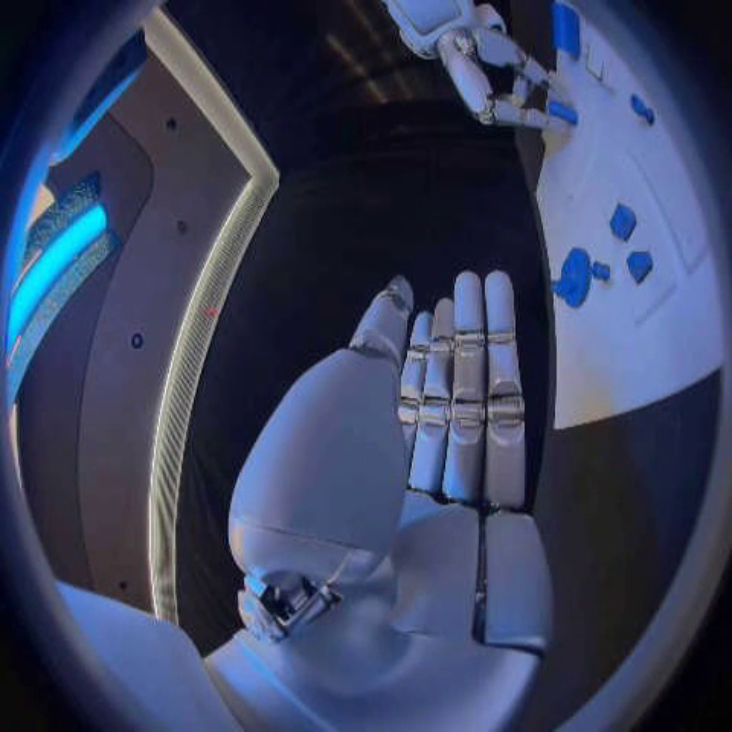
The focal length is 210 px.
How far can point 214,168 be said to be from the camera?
1.106 m

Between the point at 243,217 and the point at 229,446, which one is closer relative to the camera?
the point at 229,446

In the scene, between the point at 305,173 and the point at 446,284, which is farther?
the point at 305,173

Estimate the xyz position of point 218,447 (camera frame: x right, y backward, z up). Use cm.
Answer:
(-78.2, -89.4, -34.5)

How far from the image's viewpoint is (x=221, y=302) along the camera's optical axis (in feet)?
4.166

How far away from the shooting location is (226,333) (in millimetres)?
1128

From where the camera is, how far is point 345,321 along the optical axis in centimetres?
73.3

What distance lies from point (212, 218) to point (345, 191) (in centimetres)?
109.0

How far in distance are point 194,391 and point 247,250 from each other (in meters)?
0.910

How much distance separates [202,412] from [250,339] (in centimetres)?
55.5

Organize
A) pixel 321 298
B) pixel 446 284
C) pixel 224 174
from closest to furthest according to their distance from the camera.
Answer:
pixel 446 284
pixel 321 298
pixel 224 174

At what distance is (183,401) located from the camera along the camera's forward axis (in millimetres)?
1073

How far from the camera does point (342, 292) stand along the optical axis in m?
0.780

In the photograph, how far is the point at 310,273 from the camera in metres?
0.906

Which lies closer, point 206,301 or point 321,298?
point 321,298

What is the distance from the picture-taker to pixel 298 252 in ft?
3.310

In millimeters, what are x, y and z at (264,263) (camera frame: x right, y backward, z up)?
(-645, -1147, 514)

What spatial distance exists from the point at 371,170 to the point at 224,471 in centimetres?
146.2

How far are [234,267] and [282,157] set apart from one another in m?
0.942

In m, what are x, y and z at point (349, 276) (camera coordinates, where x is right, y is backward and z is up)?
(-0.070, -0.781, 0.278)

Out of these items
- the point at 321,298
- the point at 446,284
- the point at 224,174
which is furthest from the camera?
the point at 224,174

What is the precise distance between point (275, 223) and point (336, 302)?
942 mm

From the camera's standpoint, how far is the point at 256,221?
1441 mm
